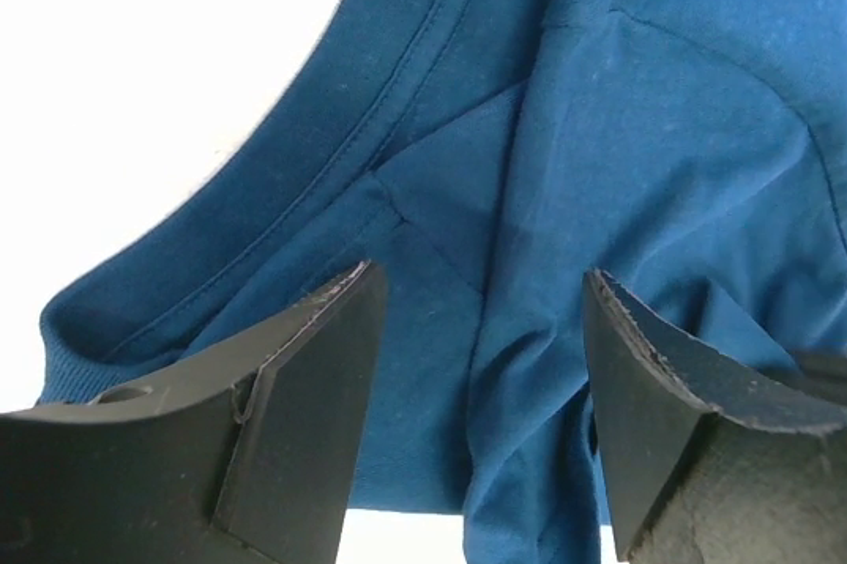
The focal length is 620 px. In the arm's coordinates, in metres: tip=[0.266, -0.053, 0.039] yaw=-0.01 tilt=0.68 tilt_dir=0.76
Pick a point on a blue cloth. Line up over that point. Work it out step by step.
Blue cloth: pixel (601, 52)
Going straight down, the gripper lands at: (448, 249)
Error right in the image ~ 0.040 m
Error up in the image ~ 0.049 m
Image right, in the arm's axes = (cos(yaw), sin(yaw)) = (cos(-0.01), sin(-0.01)) = (1.000, -0.010)
Image up, in the arm's axes = (-sin(yaw), cos(yaw)) = (0.010, 1.000)
Move = error right * image right + error up * image up = 0.040 * (1.000, -0.010) + 0.049 * (0.010, 1.000) = (0.040, 0.049) m
Target = tip + move = (0.266, -0.053) + (0.040, 0.049) = (0.306, -0.004) m
Distance to move = sqrt(0.040**2 + 0.049**2) = 0.063 m
Lined up to begin with (within 0.02 m)? 0.063 >= 0.02, so no
